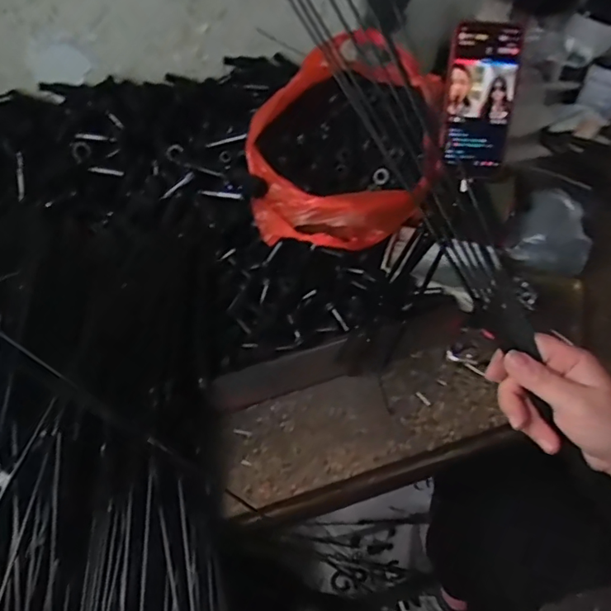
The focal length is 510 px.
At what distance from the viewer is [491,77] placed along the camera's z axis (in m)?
0.571

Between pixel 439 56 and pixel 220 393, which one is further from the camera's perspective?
pixel 439 56

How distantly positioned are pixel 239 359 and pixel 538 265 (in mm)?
378

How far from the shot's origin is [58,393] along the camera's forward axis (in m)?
0.411

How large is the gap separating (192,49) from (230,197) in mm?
312

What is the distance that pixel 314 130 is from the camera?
2.110 feet

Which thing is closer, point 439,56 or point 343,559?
point 439,56

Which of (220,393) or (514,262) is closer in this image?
(220,393)

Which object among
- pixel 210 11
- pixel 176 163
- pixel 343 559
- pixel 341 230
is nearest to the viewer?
pixel 341 230

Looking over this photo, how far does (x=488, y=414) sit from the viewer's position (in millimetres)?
511

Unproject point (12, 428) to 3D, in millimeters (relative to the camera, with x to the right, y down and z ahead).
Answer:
(-230, 97, 394)

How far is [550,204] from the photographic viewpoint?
0.650 m

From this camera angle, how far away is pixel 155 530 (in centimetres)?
42.0

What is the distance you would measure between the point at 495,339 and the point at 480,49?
31.7cm

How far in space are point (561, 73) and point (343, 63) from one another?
19.22 inches

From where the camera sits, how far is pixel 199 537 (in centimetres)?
44.2

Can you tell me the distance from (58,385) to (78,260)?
0.161m

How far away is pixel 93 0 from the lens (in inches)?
26.94

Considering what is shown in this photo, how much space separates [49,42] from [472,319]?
69.7 cm

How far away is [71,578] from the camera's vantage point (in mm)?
379

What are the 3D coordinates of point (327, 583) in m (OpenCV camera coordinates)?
(0.045, 0.584, 1.083)

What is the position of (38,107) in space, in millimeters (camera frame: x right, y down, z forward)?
(-404, -299, 755)

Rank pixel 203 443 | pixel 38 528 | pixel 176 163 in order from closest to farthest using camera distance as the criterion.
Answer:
pixel 38 528 → pixel 203 443 → pixel 176 163
